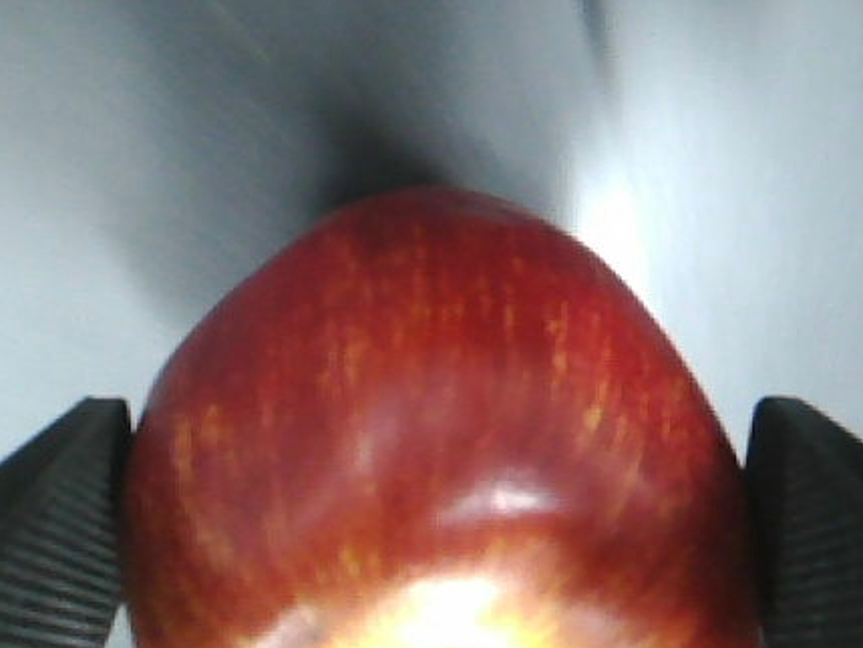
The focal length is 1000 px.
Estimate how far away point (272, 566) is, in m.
0.098
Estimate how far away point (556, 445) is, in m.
0.102
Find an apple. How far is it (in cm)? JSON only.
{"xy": [435, 502], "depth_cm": 9.9}
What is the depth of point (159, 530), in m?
0.106
